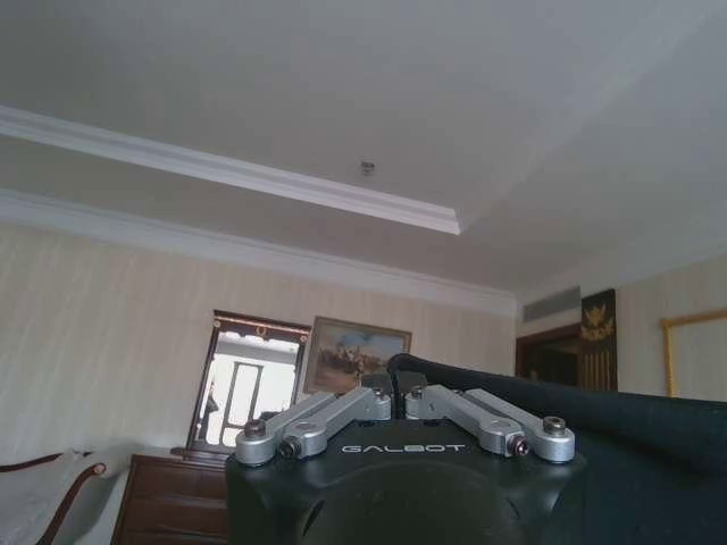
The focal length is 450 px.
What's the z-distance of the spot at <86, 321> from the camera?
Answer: 308.5 cm.
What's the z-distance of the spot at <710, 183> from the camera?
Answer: 199.5 cm.
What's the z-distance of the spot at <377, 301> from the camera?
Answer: 359.7 cm.
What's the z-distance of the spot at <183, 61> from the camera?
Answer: 184.3 cm.
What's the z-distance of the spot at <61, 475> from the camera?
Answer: 241.3 cm.
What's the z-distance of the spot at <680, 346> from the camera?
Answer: 221.7 cm.
